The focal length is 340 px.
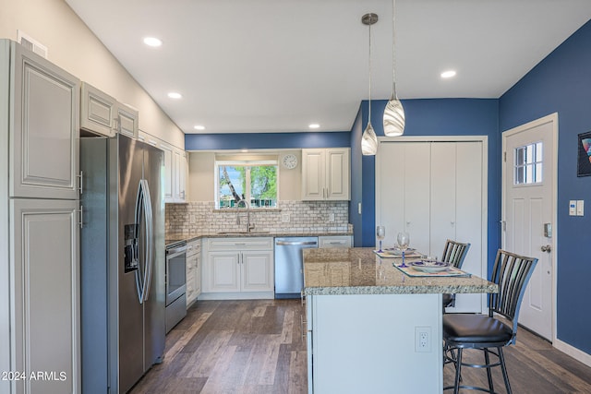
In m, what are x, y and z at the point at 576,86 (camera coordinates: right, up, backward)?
(2.39, 0.94, -2.92)

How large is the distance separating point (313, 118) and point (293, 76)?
1.15 metres

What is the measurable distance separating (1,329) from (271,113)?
3452mm

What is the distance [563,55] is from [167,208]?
494 centimetres

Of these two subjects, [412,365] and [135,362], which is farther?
[135,362]

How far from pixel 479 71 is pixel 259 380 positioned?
3.49m

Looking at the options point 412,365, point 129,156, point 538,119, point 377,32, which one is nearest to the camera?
point 412,365

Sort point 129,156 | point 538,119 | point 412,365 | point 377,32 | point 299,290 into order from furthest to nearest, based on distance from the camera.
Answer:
point 299,290, point 538,119, point 377,32, point 129,156, point 412,365

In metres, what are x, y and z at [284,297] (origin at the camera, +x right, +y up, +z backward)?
(-0.15, -1.38, -4.71)

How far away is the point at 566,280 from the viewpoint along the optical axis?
3.01 metres

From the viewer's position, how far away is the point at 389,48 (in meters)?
3.05

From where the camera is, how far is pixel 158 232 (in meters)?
2.81

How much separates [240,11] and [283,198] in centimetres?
317

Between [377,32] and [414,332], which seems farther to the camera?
[377,32]

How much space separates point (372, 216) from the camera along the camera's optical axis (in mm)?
3963

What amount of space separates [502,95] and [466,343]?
3.20 m

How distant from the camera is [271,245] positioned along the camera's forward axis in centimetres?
468

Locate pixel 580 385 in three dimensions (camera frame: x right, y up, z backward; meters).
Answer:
(2.03, -1.35, -2.45)

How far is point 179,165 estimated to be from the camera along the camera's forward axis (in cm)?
482

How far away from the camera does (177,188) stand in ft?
15.3

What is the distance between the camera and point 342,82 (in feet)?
11.9

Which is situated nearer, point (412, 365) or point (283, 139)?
point (412, 365)

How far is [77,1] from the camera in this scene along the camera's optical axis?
8.06ft
